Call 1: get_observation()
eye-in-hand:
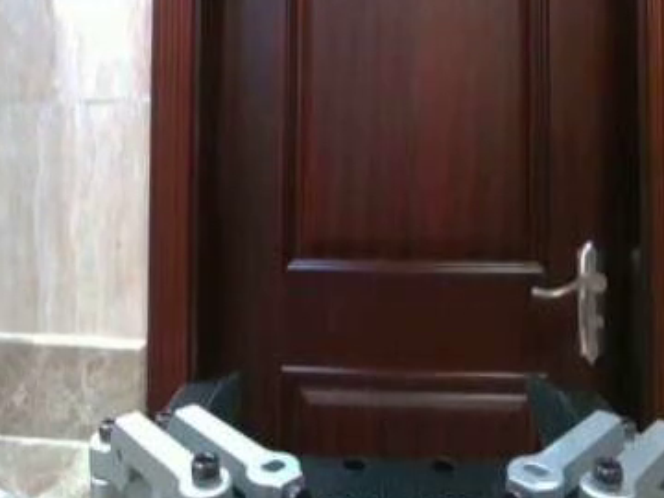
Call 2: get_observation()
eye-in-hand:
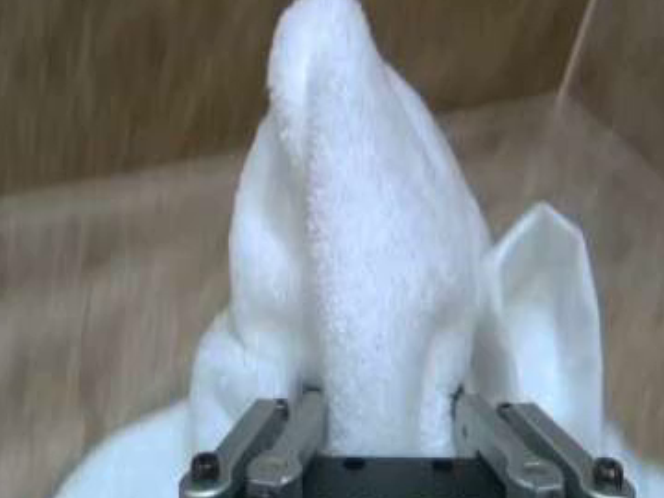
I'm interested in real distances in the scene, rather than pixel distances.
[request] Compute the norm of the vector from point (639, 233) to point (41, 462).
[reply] 37.5 centimetres.
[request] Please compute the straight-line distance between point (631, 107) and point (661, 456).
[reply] 22.7 centimetres.
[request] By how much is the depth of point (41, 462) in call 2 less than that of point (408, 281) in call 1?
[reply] 75.7 centimetres.
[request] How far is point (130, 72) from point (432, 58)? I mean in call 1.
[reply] 47.7 centimetres.
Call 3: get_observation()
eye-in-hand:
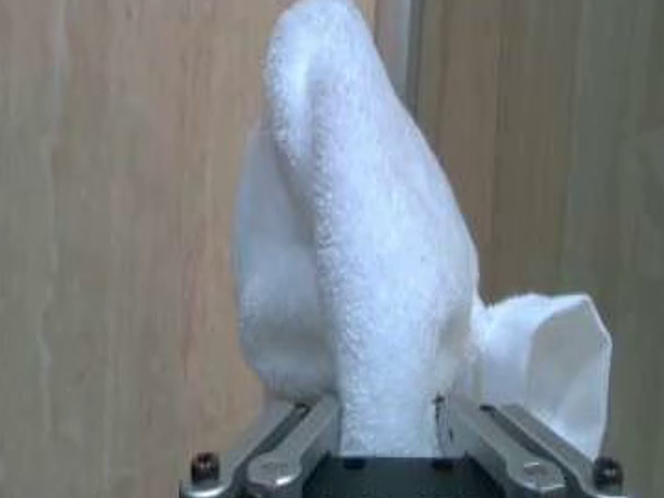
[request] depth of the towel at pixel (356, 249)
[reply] 15.9 centimetres.
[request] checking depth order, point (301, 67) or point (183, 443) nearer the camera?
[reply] Point (301, 67).
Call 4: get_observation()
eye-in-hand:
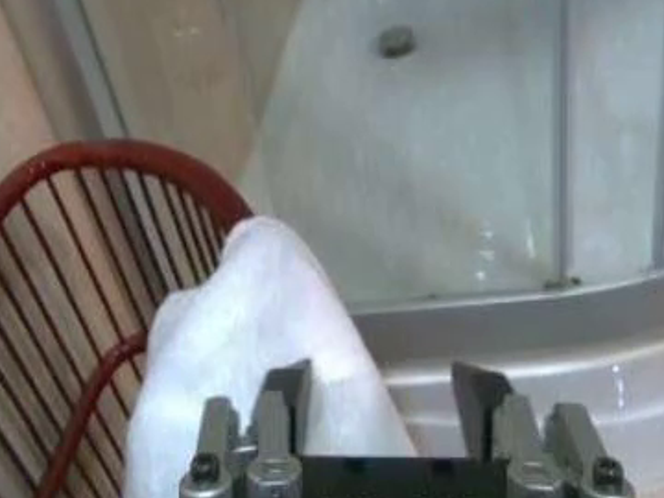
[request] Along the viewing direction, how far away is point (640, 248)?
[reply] 46.6 centimetres.
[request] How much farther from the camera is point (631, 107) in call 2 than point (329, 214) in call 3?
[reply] 27.9 centimetres.
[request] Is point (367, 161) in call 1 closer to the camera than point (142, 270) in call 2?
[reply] No.
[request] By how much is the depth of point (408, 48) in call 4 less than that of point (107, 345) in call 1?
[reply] 51.2 centimetres.
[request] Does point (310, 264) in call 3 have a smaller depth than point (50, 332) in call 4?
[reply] Yes.
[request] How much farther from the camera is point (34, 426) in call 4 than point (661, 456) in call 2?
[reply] 12.3 centimetres.
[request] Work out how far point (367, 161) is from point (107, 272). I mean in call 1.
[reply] 42.3 centimetres.
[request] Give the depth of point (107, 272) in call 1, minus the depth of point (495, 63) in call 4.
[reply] 53.1 centimetres.
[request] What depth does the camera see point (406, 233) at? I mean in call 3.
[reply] 16.5 centimetres.
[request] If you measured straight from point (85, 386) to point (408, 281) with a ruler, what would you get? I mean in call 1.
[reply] 50.5 centimetres.
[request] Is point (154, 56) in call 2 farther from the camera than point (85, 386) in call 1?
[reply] No.
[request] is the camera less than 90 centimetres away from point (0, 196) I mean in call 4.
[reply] Yes.
